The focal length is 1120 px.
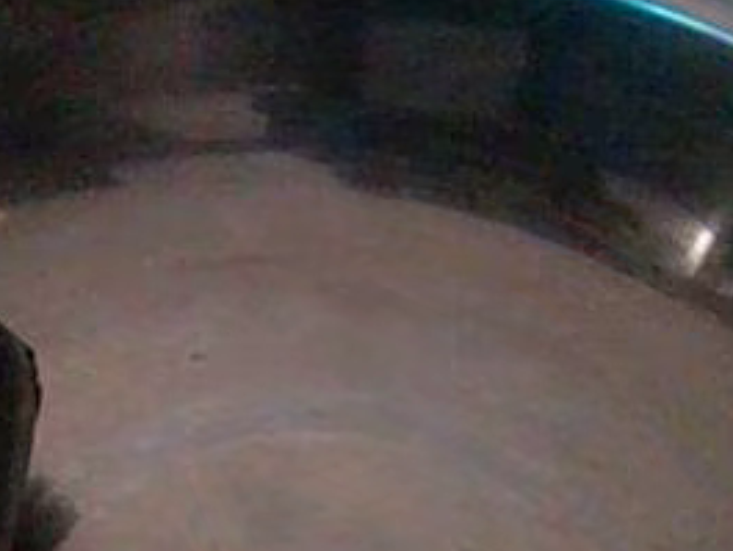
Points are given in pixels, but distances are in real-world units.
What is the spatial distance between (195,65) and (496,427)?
56 mm

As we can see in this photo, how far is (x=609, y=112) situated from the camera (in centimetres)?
13.8

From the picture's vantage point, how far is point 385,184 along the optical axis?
139mm

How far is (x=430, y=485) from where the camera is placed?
0.12m

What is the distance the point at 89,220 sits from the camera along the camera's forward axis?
0.431 ft

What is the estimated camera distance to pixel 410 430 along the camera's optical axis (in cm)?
12.5

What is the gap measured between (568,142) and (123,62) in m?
0.06

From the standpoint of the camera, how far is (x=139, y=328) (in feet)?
0.41

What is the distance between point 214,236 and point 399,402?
3.0 cm

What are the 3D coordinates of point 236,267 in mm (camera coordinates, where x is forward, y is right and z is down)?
(132, -16, -1)

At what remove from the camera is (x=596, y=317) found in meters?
0.13

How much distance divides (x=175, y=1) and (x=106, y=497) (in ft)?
0.19

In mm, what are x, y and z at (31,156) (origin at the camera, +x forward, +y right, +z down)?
(130, -40, -14)

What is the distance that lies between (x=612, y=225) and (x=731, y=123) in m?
0.02

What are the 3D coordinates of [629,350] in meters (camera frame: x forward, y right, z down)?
(0.130, 0.030, 0.009)

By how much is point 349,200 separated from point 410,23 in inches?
0.88

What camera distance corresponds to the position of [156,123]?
0.446 ft

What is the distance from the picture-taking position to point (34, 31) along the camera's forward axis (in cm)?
12.6
